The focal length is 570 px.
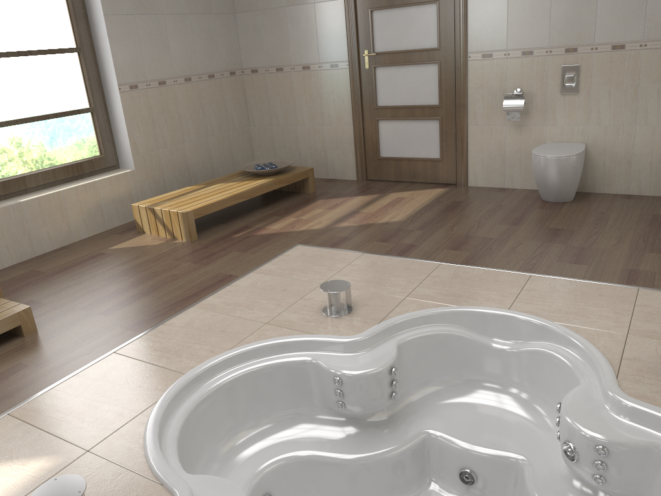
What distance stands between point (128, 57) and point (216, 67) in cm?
100

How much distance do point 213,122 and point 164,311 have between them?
285cm

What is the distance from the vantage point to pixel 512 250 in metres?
3.36

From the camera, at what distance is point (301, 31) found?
203 inches

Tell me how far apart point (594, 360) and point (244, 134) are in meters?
4.35

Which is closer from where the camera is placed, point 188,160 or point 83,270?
point 83,270

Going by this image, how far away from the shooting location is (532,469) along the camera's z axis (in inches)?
87.9

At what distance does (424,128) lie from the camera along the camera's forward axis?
4.89m

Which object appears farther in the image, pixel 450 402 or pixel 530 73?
pixel 530 73

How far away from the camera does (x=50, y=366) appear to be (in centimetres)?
253

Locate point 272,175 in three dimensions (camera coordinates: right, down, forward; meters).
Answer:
(-0.49, -0.62, 4.86)

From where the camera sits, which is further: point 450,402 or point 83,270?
point 83,270

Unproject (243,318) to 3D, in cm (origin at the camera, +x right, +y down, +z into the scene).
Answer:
(-43, 34, 282)

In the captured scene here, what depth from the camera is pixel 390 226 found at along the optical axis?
398cm

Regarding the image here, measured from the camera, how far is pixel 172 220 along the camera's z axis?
4080 millimetres

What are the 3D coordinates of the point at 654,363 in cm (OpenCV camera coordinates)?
(122, 43, 215)

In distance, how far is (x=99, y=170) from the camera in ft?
15.1

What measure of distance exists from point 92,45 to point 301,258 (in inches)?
98.2

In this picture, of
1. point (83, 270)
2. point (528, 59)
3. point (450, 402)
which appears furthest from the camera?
point (528, 59)

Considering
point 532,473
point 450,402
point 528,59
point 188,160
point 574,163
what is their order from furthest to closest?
point 188,160 > point 528,59 > point 574,163 > point 450,402 > point 532,473

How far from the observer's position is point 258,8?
5.32 metres

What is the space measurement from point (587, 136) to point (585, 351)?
2.48 m

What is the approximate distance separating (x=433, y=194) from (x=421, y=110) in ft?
2.42
